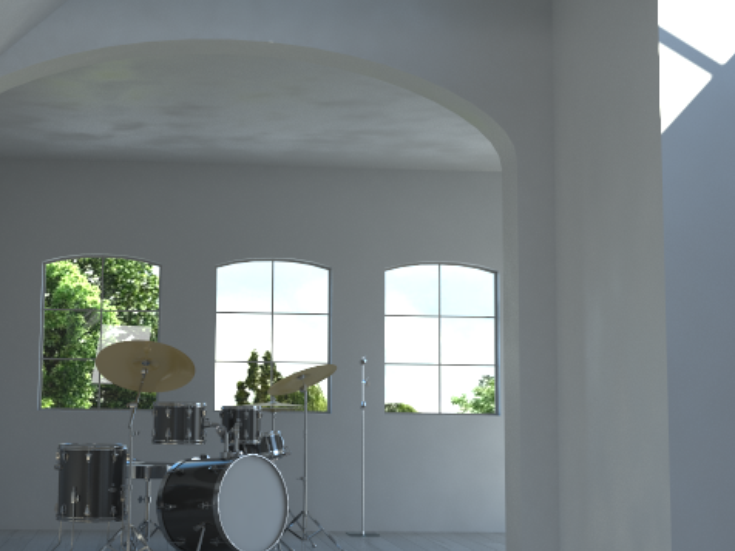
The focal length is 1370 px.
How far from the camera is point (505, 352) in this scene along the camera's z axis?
6276mm

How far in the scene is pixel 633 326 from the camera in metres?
5.14

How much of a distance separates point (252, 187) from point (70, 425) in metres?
2.40

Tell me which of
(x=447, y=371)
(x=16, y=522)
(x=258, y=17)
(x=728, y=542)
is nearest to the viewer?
(x=728, y=542)

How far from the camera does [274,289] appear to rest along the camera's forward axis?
36.7ft

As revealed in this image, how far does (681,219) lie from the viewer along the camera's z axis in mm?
4879

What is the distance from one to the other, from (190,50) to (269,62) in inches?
64.3

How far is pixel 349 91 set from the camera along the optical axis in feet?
27.9

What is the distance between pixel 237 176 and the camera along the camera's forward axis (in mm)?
11123

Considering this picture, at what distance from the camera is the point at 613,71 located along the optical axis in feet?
17.7

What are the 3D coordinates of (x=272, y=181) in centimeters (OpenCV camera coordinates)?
(-78, -77, 1117)

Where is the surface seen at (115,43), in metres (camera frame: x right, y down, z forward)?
(-1.10, -1.01, 5.89)

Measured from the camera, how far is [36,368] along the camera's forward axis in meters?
10.7

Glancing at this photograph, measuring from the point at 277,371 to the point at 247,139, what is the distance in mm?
2094

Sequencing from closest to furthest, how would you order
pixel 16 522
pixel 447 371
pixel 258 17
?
pixel 258 17
pixel 16 522
pixel 447 371

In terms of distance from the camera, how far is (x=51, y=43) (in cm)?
584

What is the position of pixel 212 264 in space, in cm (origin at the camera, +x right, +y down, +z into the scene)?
(-126, -9, 1103)

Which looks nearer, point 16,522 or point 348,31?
point 348,31

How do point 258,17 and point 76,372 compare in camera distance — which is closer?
point 258,17

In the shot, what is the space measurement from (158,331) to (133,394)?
1.78 ft

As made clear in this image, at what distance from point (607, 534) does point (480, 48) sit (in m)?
2.19

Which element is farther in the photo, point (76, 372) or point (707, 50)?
point (76, 372)

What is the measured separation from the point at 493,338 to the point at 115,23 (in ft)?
20.3
